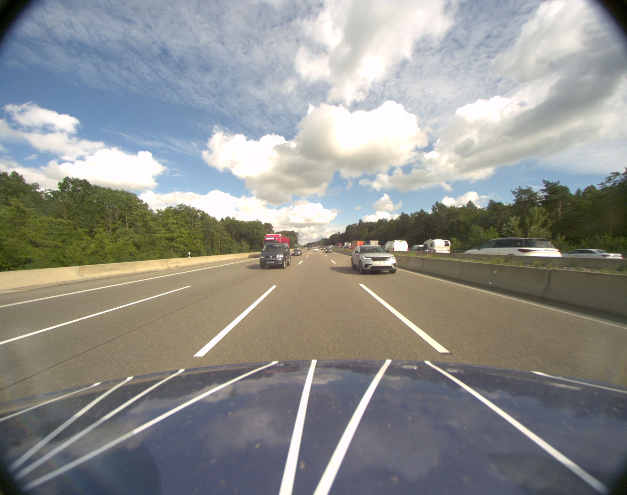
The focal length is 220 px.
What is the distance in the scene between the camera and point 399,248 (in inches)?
993

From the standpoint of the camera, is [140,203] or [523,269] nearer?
[523,269]

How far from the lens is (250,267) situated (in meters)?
18.9

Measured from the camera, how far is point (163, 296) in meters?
8.19

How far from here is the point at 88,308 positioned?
675 cm

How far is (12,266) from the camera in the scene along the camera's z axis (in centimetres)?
2627

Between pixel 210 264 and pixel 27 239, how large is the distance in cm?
2671

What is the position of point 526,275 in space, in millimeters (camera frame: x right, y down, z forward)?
(6272, 764, 6523)

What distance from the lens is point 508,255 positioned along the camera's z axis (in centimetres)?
996

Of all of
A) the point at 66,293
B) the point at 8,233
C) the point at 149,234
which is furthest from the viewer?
the point at 149,234

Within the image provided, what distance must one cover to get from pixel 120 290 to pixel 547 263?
1621 centimetres

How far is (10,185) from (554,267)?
90.9 meters

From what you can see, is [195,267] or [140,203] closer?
[195,267]

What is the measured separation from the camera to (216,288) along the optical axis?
30.8 ft

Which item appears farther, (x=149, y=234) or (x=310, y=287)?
(x=149, y=234)

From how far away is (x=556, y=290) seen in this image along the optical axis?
566 cm

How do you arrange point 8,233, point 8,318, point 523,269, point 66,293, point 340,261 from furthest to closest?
1. point 8,233
2. point 340,261
3. point 66,293
4. point 523,269
5. point 8,318

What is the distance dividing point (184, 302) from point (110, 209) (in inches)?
2941

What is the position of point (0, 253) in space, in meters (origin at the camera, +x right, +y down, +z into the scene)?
(-37.11, 0.39, 25.99)

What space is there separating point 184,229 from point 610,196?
336 feet

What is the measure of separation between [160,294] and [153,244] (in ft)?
179

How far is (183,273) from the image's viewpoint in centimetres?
1598

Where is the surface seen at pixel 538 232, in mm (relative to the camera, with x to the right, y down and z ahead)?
(34372, -2624, 33861)
